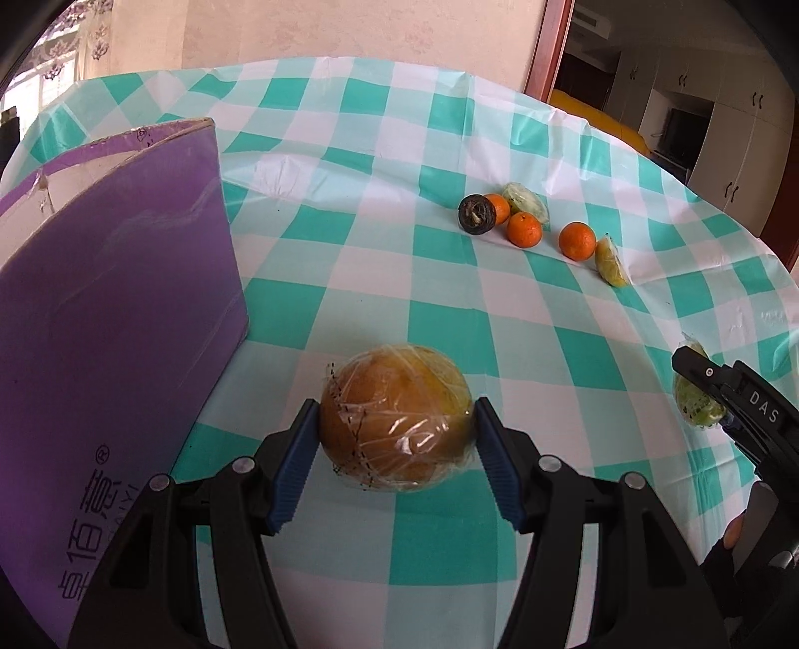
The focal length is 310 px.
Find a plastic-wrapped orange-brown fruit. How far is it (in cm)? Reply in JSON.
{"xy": [395, 415], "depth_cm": 9.6}
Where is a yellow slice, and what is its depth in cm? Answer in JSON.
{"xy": [605, 255], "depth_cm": 27.3}
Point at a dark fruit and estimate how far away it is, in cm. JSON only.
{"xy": [475, 210], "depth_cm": 27.9}
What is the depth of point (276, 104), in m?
0.303
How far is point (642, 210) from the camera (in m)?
0.323
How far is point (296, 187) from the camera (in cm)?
27.3
